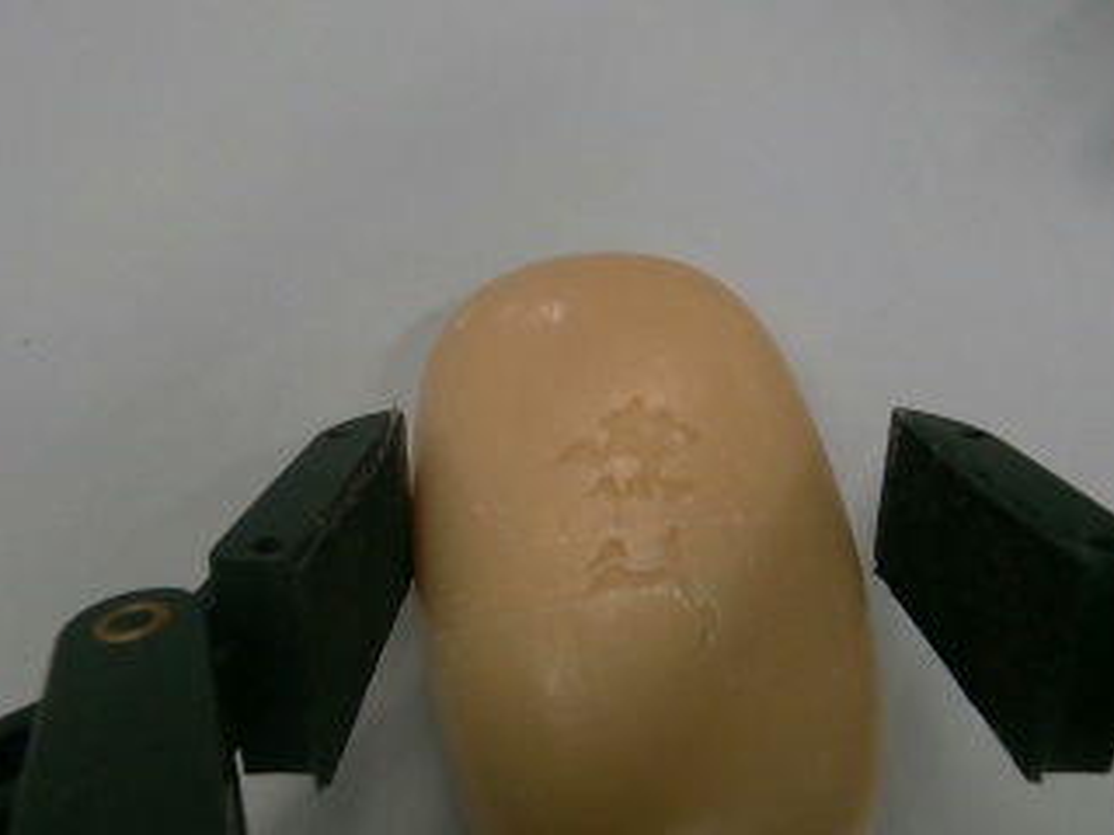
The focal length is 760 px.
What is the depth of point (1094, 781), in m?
0.094
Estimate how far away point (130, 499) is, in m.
0.115
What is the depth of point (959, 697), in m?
0.109
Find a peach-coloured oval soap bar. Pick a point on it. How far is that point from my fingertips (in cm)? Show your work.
Where the fingertips would meet: pixel (632, 468), depth ≈ 11.4 cm
Peach-coloured oval soap bar: pixel (642, 586), depth ≈ 7.5 cm
Forward = object depth - fingertip depth = 7.5 - 11.4 = -3.9 cm
Right of the fingertips ≈ -0.2 cm
Down from the fingertips ≈ 0.9 cm
Distance = sqrt(forward^2 + right^2 + down^2) = sqrt((-3.9)^2 + (-0.2)^2 + 0.9^2) = 4.0 cm
